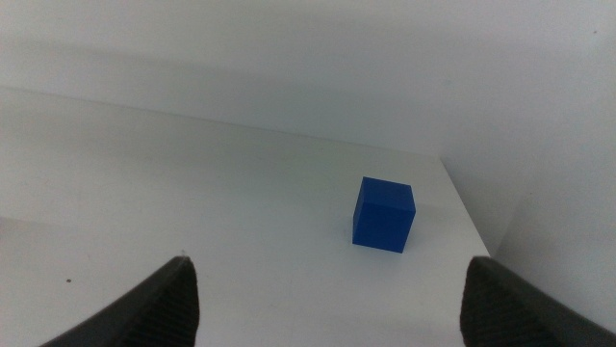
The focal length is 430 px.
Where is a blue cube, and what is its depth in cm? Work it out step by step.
Position in the image: (383, 216)
Endpoints: (377, 248), (390, 182)
Apparent size = √((390 − 377)² + (248 − 182)²) = 67 px
Actual size ≈ 6.5 cm
Distance = focal length × actual size ÷ apparent size = 430 × 6.5 ÷ 67 = 41.7 cm
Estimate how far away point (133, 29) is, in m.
0.585
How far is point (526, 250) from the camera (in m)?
0.647
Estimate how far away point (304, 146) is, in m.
0.614
